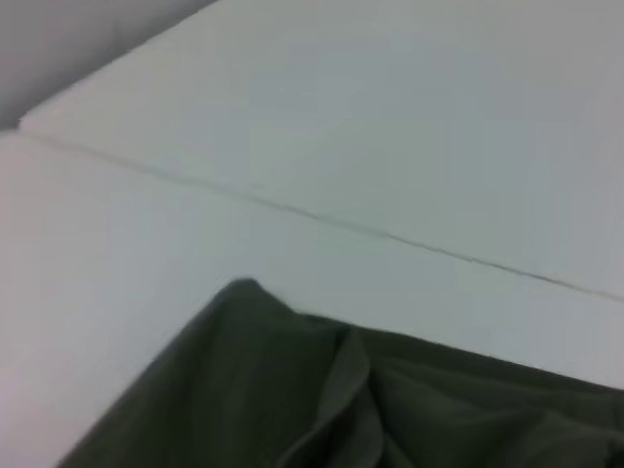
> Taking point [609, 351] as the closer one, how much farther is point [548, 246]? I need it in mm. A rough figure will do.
Point [548, 246] is farther by 66 mm.
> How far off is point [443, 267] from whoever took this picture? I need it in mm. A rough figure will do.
Roughly 380 mm from the viewpoint.
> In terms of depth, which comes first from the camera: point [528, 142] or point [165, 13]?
Looks like point [528, 142].
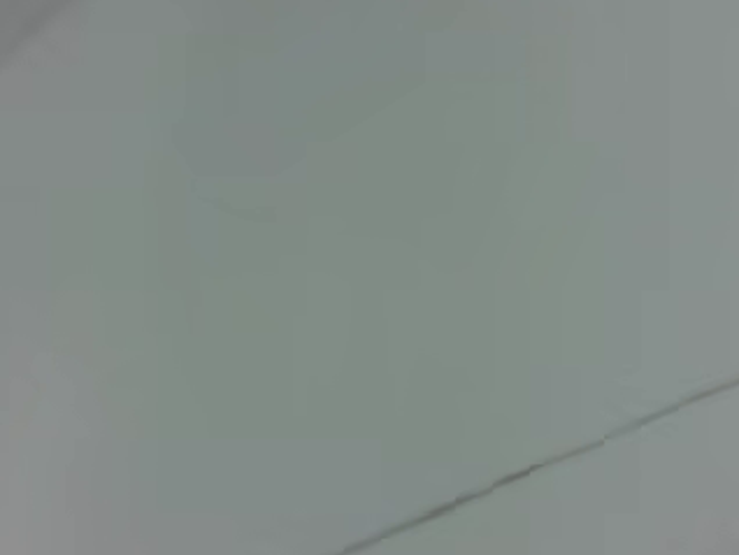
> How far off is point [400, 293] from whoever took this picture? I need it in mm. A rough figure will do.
Roughly 472 mm from the viewpoint.
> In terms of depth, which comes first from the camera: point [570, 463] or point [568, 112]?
Looks like point [570, 463].
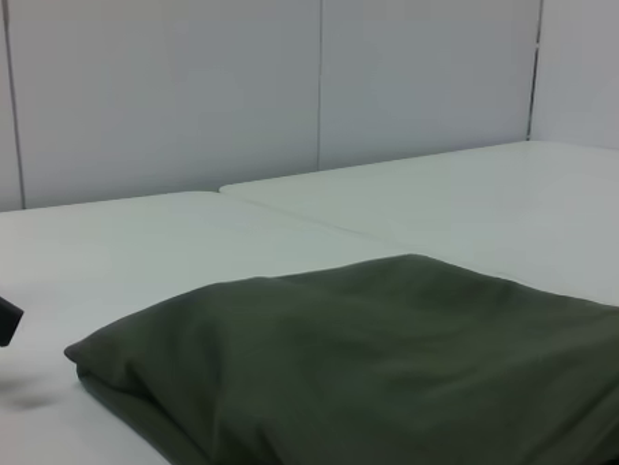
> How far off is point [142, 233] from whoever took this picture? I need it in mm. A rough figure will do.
Roughly 740 mm from the viewpoint.
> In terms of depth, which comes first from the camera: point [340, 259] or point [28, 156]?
Looks like point [340, 259].
